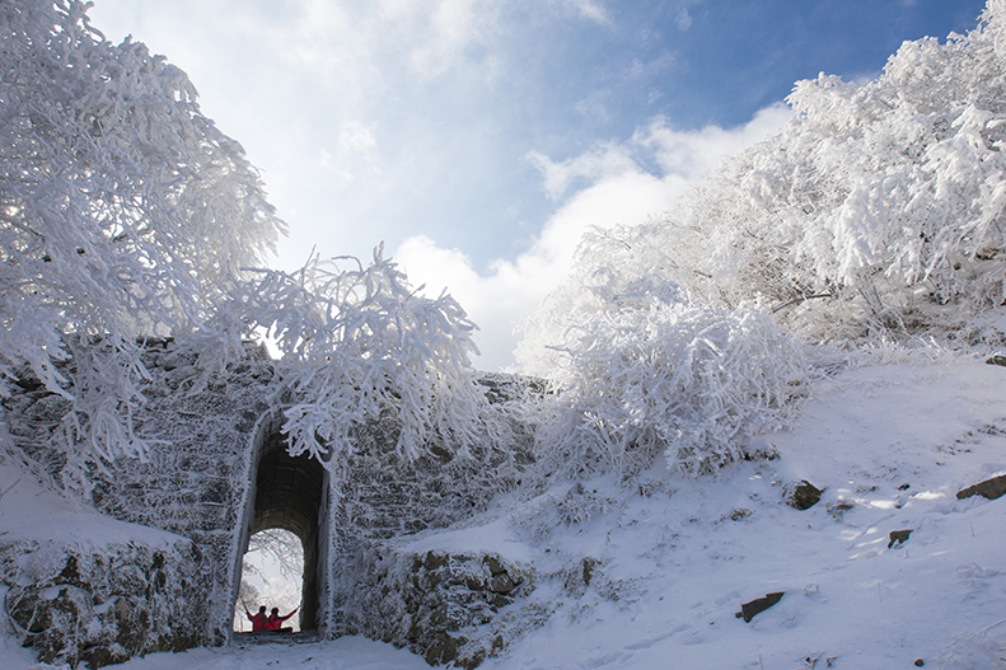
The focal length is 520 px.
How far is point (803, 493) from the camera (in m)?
4.559
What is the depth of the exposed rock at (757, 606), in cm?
328.6
